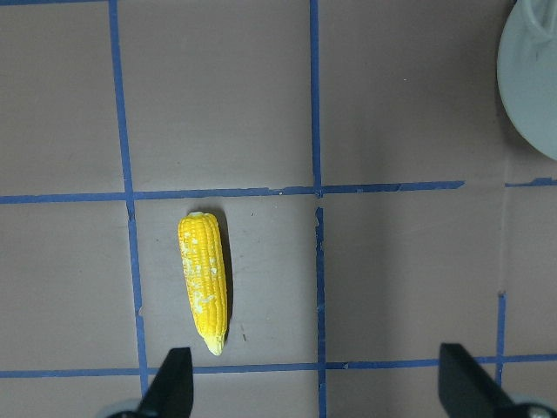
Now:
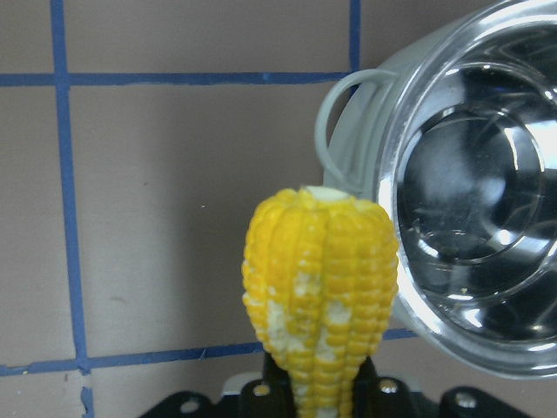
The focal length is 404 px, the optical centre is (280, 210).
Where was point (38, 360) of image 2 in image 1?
[289, 185]
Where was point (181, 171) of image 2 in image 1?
[393, 52]
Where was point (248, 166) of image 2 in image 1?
[441, 49]
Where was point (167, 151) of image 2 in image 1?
[385, 37]
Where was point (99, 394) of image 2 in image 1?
[327, 212]
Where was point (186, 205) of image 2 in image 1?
[395, 77]
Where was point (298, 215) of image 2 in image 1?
moved
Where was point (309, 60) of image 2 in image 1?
out of view
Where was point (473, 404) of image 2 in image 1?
on the gripper
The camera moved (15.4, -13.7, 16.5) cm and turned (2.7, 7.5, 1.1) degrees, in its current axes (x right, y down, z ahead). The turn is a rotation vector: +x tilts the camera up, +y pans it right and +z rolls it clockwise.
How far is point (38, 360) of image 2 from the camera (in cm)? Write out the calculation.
Match in image 1: (289, 185)
Lens distortion: small
Corrected for the turn = (289, 185) rotated by (-2.7, -7.5, -1.1) degrees = (236, 204)
Disparity in x = 236 - 38 = 198 px
Pixels from centre = 236 - 280 = -44 px
Depth = (focal length * move right - pixels from centre * move ahead) / disparity = (404 * 15.4 - (-44) * 16.5) / 198 = (6221.6 - (-726)) / 198 = 6947.6 / 198 = 35.1 cm
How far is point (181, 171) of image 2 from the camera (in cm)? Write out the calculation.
Match in image 1: (393, 52)
Lens distortion: small
Corrected for the turn = (393, 52) rotated by (-2.7, -7.5, -1.1) degrees = (334, 76)
Disparity in x = 334 - 181 = 153 px
Pixels from centre = 334 - 280 = 54 px
Depth = (focal length * move right - pixels from centre * move ahead) / disparity = (404 * 15.4 - 54 * 16.5) / 153 = (6221.6 - 891) / 153 = 5330.6 / 153 = 34.8 cm
